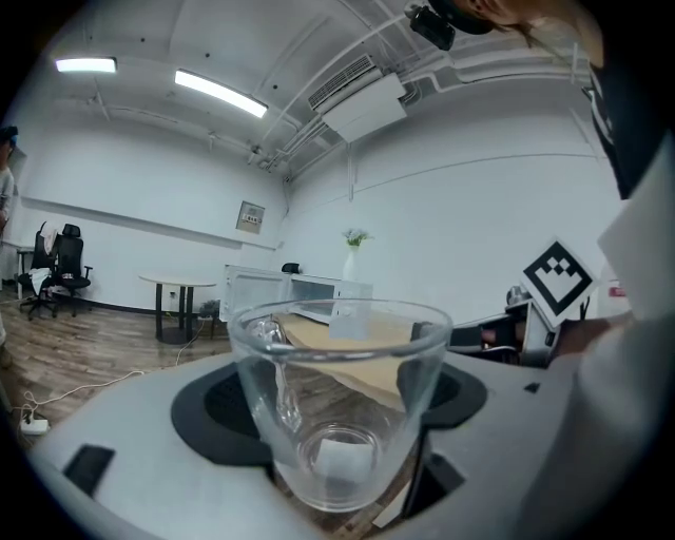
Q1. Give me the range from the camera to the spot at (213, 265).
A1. 238.7 cm

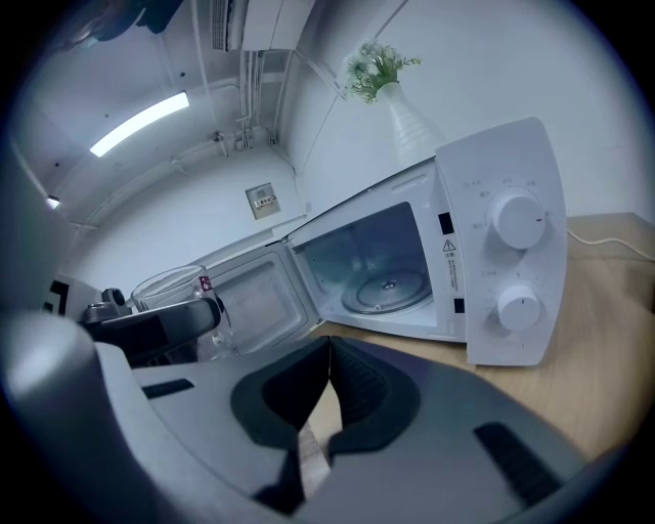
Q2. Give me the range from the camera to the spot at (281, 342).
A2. 34.1 cm

